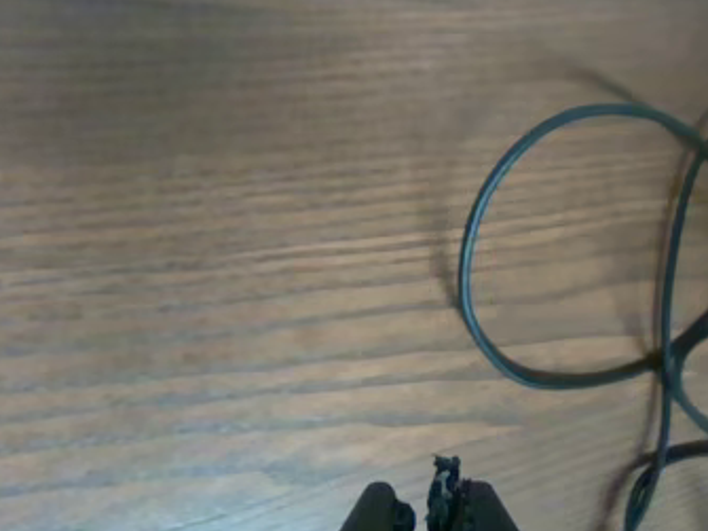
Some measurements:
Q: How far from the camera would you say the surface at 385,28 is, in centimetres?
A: 29.9
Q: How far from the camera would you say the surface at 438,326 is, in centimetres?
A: 28.8
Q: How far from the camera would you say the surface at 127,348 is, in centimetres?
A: 25.8
